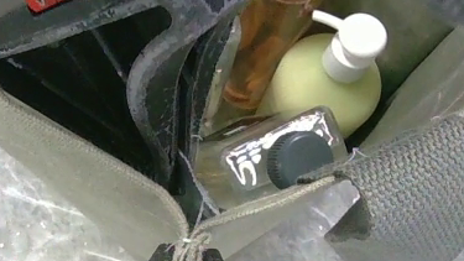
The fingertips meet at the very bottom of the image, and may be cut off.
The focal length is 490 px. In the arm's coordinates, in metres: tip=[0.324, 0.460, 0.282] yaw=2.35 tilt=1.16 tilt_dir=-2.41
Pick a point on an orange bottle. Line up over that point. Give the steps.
Orange bottle: at (277, 15)
Where the gripper would land: (200, 251)
Error right in the picture ≈ 0.061 m
Error up in the picture ≈ 0.179 m
Picture right, in the arm's axes = (cos(yaw), sin(yaw)) = (cos(2.35), sin(2.35)) = (-0.703, 0.711)
Picture up, in the arm's axes = (-sin(yaw), cos(yaw)) = (-0.711, -0.703)
Move = error right × picture right + error up × picture up = 0.061 × (-0.703, 0.711) + 0.179 × (-0.711, -0.703) = (-0.170, -0.082) m
Goal = tip + move = (0.324, 0.460) + (-0.170, -0.082) = (0.154, 0.378) m
Distance to move = √((-0.170)² + (-0.082)²) = 0.189 m
Lined up before the move (within 0.02 m)? 0.189 ≥ 0.02, so no
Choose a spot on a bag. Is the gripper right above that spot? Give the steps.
Bag: at (412, 222)
Where the gripper would land: (200, 251)
Error right in the picture ≈ 0.047 m
Error up in the picture ≈ 0.002 m
Picture right, in the arm's axes = (cos(yaw), sin(yaw)) = (cos(2.35), sin(2.35)) = (-0.703, 0.711)
Picture up, in the arm's axes = (-sin(yaw), cos(yaw)) = (-0.711, -0.703)
Move = error right × picture right + error up × picture up = 0.047 × (-0.703, 0.711) + 0.002 × (-0.711, -0.703) = (-0.034, 0.032) m
Goal = tip + move = (0.324, 0.460) + (-0.034, 0.032) = (0.290, 0.492) m
Distance to move = √((-0.034)² + 0.032²) = 0.047 m
Lined up (within 0.02 m)? 0.047 ≥ 0.02, so no
